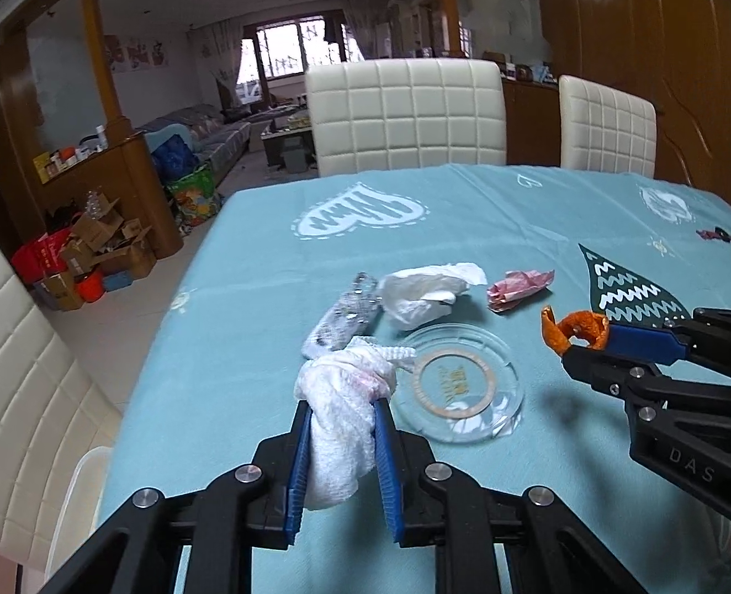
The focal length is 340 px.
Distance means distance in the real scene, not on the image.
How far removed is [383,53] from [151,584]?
5822 mm

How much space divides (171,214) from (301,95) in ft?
13.294

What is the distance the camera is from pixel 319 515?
0.496 ft

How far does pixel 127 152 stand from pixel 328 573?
2.246 meters

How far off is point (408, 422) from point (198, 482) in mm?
135

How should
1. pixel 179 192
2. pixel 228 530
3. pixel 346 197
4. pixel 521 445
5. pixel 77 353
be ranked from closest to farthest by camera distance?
1. pixel 228 530
2. pixel 521 445
3. pixel 346 197
4. pixel 77 353
5. pixel 179 192

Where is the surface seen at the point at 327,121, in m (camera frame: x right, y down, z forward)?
(-0.066, -0.334, 0.580)

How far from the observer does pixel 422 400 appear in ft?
0.671

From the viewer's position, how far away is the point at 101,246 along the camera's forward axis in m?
1.640

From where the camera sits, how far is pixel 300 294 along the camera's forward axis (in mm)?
299

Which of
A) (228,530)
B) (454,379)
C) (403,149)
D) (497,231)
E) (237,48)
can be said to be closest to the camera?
(228,530)

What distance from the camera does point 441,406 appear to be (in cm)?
20.0

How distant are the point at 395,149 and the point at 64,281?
221.7cm

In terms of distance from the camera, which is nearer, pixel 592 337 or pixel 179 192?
pixel 592 337

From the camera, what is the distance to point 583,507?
0.134m

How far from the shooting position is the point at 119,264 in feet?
5.718

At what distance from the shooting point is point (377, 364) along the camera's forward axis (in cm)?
12.8

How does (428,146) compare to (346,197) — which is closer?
(346,197)

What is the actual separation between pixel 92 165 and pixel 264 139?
1691 millimetres

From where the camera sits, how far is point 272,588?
11.8 cm

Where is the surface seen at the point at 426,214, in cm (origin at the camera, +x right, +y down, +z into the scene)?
(7.5, -10.1, 40.1)

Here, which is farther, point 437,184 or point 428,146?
point 428,146

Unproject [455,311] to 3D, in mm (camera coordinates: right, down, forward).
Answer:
(72, 11, 266)
